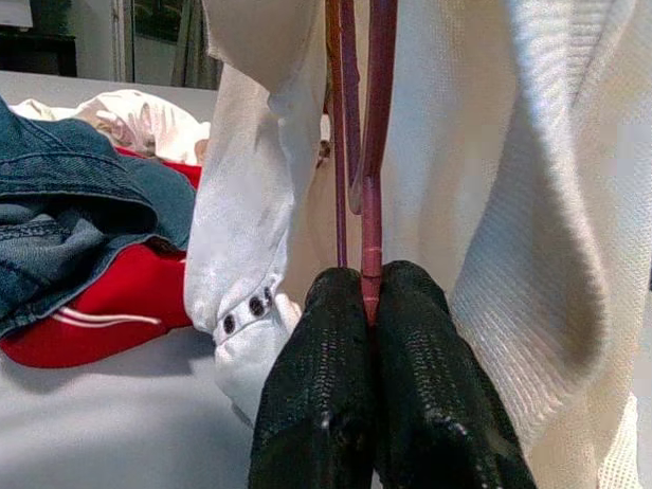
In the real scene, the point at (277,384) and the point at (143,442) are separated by 22.0 centimetres, point to point.
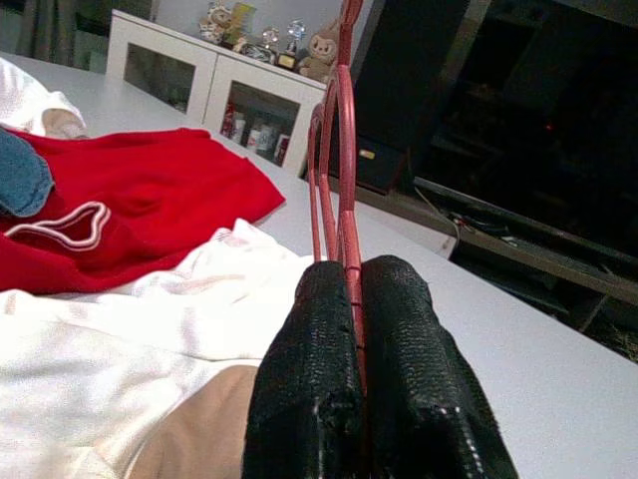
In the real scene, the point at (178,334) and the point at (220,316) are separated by 3.6 centimetres, point to point.
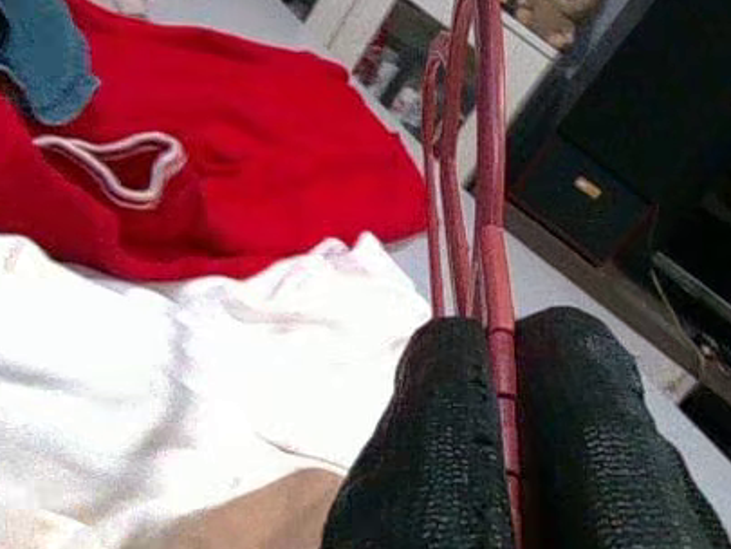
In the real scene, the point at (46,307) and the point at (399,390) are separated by 19.5 centimetres, point to point.
